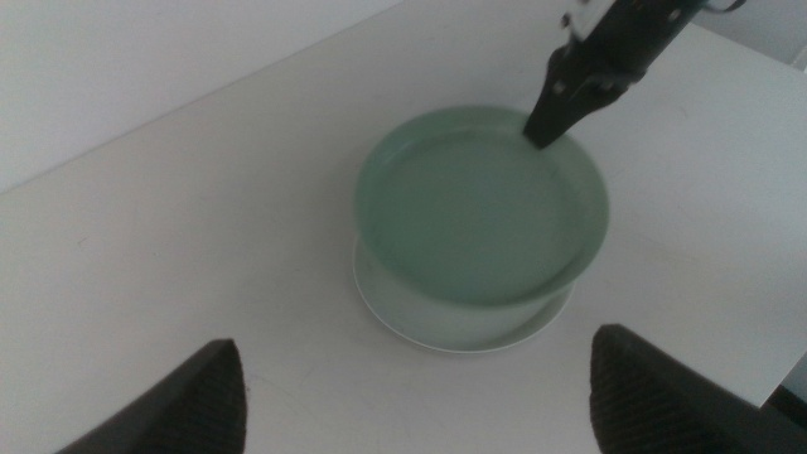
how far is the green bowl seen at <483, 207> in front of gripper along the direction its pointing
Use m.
roughly 0.322 m
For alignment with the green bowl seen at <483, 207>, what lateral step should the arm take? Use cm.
right 5.9 cm
